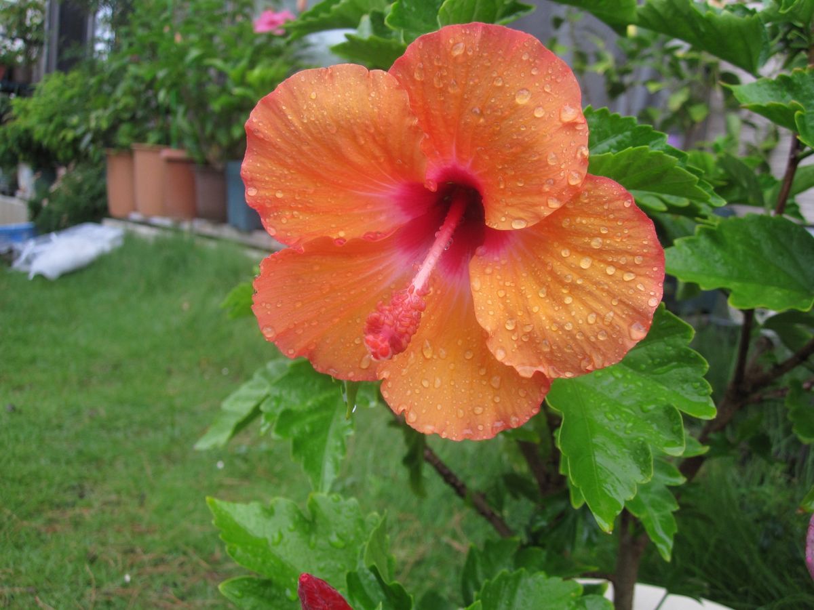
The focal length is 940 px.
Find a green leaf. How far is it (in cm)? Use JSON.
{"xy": [629, 415], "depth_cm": 32.7}
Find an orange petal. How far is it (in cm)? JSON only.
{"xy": [497, 118], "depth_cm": 30.2}
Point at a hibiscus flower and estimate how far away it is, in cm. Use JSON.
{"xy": [448, 228], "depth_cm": 32.0}
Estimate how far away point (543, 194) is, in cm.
30.1
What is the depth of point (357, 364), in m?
0.318
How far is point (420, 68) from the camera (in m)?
0.303
